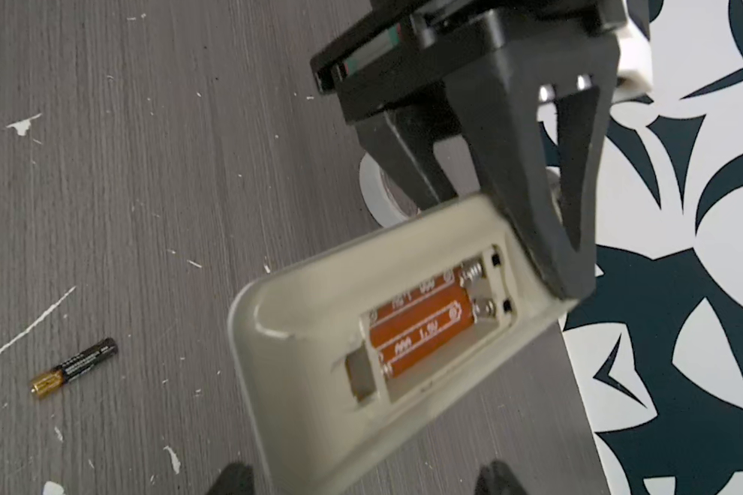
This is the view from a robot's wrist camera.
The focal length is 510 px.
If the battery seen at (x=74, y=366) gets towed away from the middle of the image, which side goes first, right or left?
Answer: left
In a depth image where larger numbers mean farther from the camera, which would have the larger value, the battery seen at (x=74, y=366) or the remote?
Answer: the battery
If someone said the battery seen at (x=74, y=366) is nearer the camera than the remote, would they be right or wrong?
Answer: wrong
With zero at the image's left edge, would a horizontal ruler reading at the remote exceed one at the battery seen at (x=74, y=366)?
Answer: yes
